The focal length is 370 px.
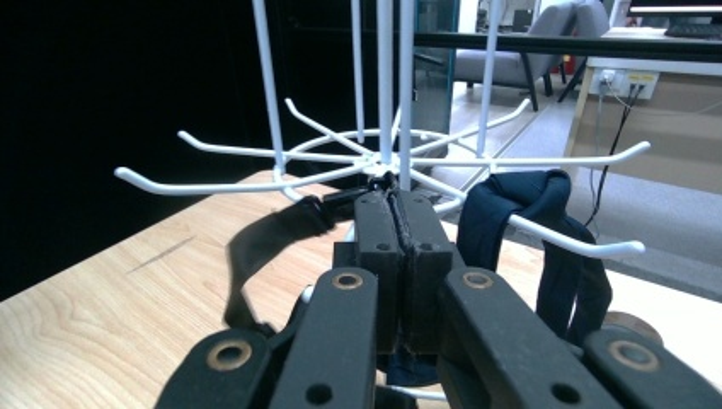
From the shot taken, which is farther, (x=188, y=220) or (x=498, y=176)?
(x=188, y=220)

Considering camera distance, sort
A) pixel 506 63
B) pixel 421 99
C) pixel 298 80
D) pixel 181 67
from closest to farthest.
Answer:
pixel 181 67
pixel 298 80
pixel 421 99
pixel 506 63

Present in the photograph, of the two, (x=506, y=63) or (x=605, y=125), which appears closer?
(x=605, y=125)

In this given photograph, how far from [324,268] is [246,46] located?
1079 millimetres

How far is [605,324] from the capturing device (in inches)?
13.25

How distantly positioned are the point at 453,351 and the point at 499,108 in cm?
321.9

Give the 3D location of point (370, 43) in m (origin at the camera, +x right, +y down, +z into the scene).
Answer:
(0.033, -0.523, 1.203)

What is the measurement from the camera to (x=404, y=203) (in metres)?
0.103

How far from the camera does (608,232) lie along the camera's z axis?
1526 mm

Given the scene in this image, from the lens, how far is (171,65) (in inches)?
41.05

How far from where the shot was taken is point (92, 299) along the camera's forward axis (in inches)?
15.40

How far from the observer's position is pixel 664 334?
0.324 metres

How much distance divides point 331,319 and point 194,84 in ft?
4.041

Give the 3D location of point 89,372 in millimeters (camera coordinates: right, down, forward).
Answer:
(-232, 144, 314)

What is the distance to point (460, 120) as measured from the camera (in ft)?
9.048

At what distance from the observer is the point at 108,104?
928 mm

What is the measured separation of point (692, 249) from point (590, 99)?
762 millimetres
